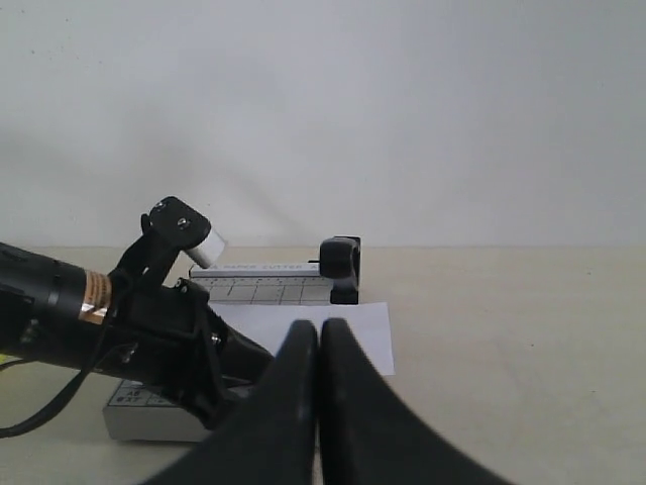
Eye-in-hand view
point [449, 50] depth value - 59 cm
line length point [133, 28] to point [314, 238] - 35 cm
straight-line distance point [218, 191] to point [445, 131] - 31 cm
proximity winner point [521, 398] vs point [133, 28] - point [521, 398]
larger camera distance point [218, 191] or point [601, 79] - point [218, 191]
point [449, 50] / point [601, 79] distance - 18 cm
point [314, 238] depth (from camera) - 70 cm
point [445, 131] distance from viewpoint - 62 cm
